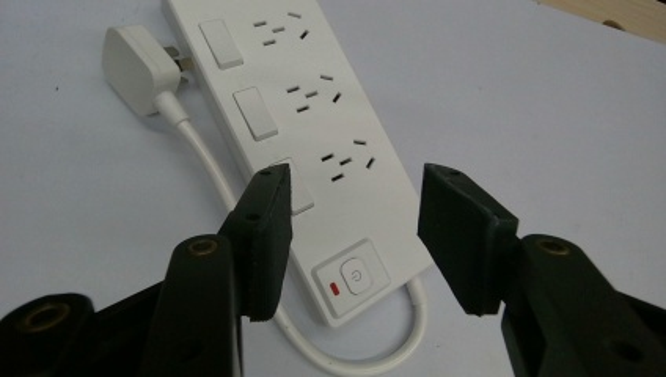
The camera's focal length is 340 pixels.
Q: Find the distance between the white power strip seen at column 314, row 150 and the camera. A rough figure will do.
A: Approx. 0.19 m
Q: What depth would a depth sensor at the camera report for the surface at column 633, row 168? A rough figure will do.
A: Approx. 0.31 m
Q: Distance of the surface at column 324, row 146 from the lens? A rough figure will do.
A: Approx. 0.19 m
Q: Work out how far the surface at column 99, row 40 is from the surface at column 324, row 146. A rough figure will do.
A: Approx. 0.14 m
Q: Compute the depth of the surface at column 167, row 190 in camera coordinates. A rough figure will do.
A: Approx. 0.18 m
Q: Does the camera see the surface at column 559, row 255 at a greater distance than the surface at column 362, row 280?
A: No
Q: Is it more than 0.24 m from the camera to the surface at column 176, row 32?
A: No
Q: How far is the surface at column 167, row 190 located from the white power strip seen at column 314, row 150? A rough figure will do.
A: Approx. 0.08 m
